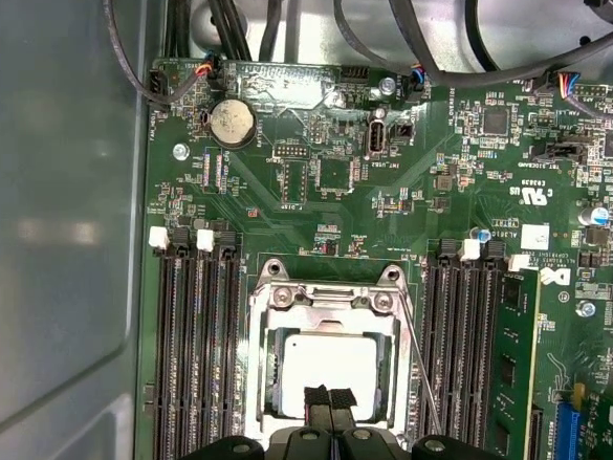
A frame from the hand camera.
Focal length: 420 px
| the spot at (271, 443) distance from lens | 110 mm. |
| the spot at (158, 387) distance from lens | 189 mm. |
| the cpu cover at (258, 364) distance from lens | 192 mm. |
| the spot at (397, 299) distance from lens | 189 mm. |
| the spot at (429, 297) distance from lens | 192 mm. |
| the spot at (410, 145) distance from lens | 195 mm. |
| depth to the spot at (209, 74) | 180 mm. |
